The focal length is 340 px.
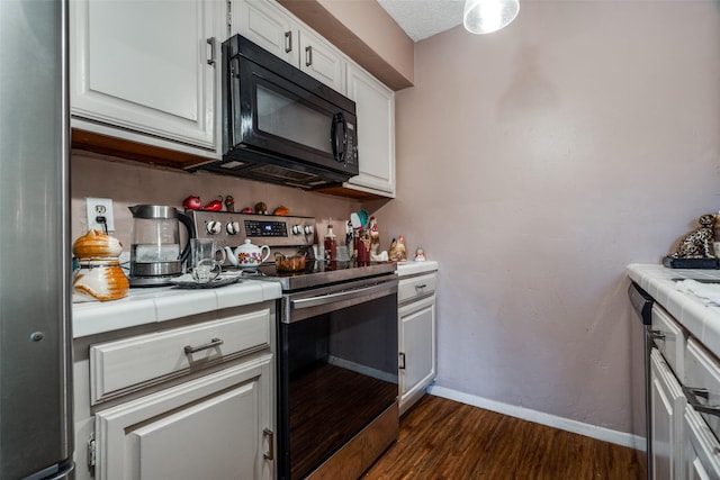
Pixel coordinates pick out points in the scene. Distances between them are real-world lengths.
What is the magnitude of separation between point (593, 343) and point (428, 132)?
59.3 inches

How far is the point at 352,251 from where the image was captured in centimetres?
216

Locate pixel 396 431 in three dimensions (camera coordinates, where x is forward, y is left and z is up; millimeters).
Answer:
(1641, -177, -926)

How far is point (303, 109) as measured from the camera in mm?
1524

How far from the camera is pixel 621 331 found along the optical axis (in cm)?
164

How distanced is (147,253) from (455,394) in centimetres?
184

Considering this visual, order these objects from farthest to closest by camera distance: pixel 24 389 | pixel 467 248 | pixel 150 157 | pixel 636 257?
pixel 467 248 > pixel 636 257 > pixel 150 157 > pixel 24 389

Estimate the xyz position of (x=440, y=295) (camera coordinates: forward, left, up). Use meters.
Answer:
(2.14, -0.51, -0.35)

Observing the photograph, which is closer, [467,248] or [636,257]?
[636,257]

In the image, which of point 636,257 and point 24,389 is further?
point 636,257

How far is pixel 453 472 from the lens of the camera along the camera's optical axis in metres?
1.43

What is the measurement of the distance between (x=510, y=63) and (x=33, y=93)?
6.85 ft

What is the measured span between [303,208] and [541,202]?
4.36 ft

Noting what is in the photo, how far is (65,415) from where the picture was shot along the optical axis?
19.8 inches

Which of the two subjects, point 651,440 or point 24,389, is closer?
point 24,389

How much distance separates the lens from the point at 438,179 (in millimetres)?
2156

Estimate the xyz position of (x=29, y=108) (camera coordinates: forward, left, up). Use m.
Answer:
(0.46, 0.45, 0.18)

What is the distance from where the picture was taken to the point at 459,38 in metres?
2.08

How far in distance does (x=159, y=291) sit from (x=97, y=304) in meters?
0.18

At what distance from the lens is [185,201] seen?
1423mm

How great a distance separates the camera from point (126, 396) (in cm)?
76

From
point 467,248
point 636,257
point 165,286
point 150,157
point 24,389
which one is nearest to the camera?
point 24,389

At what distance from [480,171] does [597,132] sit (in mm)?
579
